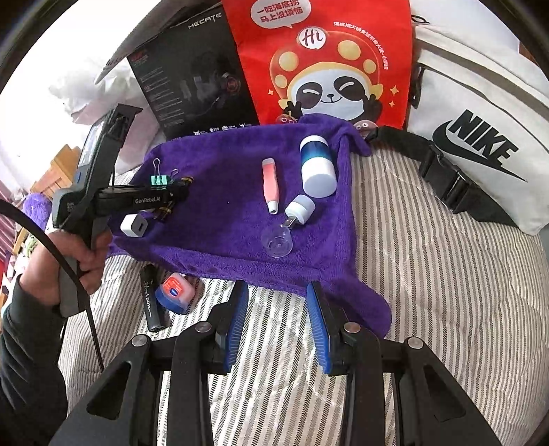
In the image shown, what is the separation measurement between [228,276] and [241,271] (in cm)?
2.6

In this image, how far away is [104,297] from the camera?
0.706 feet

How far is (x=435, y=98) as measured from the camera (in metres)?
0.179

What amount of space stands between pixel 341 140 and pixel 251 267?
0.180m

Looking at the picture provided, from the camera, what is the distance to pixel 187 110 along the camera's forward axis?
325mm

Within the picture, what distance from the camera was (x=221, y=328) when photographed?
75 mm

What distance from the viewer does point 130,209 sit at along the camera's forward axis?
16.1 centimetres

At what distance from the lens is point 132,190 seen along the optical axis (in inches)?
6.74

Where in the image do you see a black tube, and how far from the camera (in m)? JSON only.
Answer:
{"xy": [151, 298], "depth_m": 0.189}

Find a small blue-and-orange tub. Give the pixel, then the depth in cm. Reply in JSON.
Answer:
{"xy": [176, 291], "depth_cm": 17.9}

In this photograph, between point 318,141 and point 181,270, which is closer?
point 181,270

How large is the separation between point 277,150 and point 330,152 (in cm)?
8.3

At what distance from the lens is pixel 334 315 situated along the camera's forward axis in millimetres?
84

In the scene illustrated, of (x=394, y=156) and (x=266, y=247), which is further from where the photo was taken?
(x=394, y=156)

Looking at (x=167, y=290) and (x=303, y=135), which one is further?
(x=303, y=135)

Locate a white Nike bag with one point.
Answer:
(482, 134)

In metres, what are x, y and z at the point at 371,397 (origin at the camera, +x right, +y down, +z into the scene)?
(0.027, 0.049, 0.040)

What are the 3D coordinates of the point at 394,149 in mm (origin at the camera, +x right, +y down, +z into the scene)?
(172, -108, 261)

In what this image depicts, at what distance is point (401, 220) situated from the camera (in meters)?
0.195

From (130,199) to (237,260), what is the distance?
11.3cm
